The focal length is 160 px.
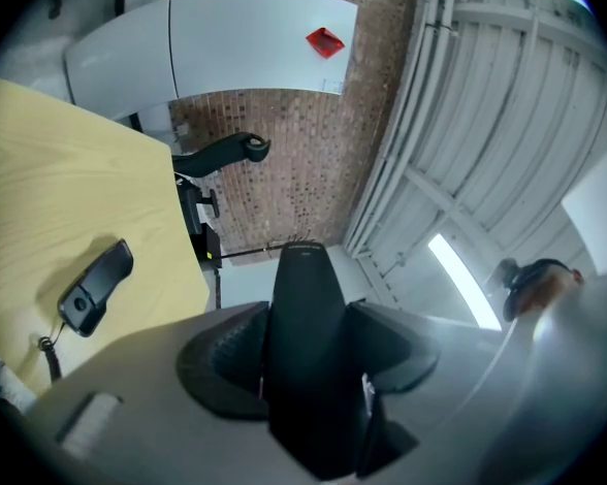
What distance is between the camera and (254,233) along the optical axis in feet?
6.962

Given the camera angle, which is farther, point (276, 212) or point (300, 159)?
point (276, 212)

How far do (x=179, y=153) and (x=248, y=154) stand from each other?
2.484 ft

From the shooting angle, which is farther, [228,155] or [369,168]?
[369,168]

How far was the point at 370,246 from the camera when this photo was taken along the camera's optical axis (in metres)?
2.735

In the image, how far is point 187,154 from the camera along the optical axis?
3.434 ft

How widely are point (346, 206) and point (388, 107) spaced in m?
1.413

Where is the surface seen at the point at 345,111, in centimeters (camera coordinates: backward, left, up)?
(-112.6, -38.8, 120.6)

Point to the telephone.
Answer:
[95, 285]

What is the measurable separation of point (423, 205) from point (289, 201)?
1638 mm

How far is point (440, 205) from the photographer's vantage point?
1172 mm

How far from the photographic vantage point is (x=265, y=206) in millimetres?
1800

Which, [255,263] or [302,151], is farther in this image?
[255,263]

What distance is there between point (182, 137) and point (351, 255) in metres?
2.832

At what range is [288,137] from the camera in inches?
47.88

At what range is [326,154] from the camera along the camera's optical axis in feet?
4.778

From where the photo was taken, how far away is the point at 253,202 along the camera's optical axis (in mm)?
1696

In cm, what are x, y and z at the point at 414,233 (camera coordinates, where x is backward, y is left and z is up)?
(-175.7, -144.0, 9.2)
